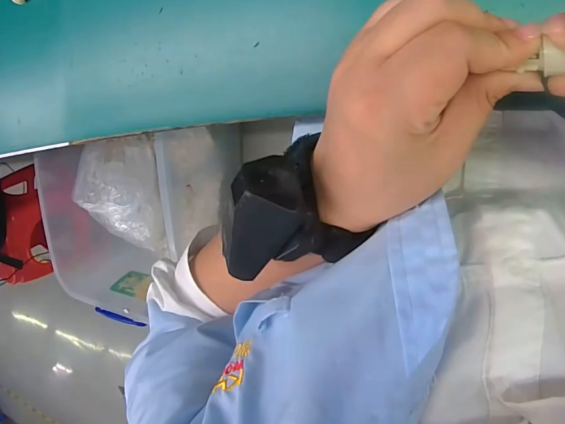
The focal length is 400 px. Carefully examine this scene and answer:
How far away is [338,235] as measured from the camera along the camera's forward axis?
207mm

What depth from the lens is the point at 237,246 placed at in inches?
7.77

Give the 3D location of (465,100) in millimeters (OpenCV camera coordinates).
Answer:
(73, -45, 145)

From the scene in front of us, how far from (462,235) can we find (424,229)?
0.020m

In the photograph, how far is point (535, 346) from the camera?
0.138 meters

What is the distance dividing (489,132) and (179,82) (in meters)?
0.238

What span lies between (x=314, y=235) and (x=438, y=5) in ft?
0.377

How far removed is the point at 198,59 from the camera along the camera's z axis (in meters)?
0.279

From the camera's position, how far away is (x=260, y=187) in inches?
6.63

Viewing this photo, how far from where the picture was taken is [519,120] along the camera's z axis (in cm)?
25.8

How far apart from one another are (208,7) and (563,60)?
23.6 centimetres

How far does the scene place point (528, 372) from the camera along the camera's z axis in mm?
137

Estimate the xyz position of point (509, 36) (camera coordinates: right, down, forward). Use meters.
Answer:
(0.081, -0.066, 0.120)

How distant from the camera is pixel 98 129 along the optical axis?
33.7 centimetres

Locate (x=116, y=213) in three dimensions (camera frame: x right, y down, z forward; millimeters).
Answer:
(-391, 9, 874)

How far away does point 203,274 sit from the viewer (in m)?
0.284
